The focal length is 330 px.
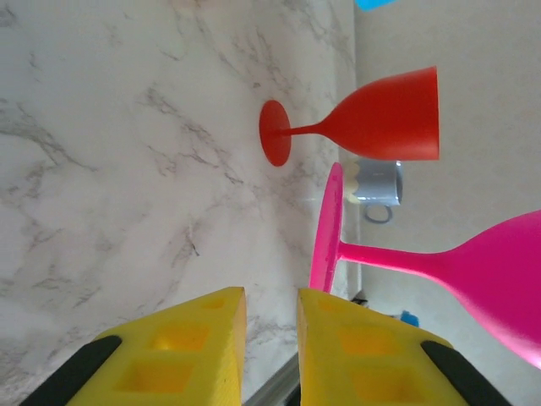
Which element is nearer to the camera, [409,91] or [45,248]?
[45,248]

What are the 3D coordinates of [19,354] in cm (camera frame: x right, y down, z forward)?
(-11.5, 7.0, 15.1)

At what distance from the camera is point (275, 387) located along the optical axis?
36.4cm

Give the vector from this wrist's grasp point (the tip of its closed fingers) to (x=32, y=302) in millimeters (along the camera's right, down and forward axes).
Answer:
(-114, 18, 61)

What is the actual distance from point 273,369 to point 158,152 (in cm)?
26.8

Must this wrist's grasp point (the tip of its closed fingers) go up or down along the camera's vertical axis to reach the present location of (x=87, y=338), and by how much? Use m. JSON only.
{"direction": "down", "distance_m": 0.045}

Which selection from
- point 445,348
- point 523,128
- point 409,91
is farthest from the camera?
point 523,128

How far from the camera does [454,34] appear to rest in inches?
26.23

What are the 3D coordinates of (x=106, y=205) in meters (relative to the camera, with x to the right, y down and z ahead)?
(-0.095, 0.002, 0.191)

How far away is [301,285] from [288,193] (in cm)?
12.4

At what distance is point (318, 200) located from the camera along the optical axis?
491 millimetres

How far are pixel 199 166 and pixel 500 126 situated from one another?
0.630 m

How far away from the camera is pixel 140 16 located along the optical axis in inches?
8.47

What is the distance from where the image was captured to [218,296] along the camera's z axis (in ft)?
0.275

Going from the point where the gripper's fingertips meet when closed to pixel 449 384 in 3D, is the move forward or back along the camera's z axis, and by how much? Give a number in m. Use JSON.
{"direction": "back", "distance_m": 0.043}

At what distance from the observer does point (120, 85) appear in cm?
20.1

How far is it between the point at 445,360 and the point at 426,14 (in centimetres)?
81.7

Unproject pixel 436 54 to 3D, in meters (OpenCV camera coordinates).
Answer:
(0.348, -0.305, 0.681)

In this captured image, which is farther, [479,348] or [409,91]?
[479,348]

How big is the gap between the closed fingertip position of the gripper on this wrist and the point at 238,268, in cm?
21.6

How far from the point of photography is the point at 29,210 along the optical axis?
6.13 inches

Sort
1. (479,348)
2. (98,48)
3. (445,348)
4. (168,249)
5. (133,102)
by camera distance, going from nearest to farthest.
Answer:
(445,348) < (98,48) < (133,102) < (168,249) < (479,348)

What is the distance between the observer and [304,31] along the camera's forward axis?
1.518ft

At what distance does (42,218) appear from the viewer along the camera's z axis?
16.1cm

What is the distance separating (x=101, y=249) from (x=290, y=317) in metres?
0.271

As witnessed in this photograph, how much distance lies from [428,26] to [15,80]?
768 mm

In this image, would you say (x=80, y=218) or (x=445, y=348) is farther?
(x=80, y=218)
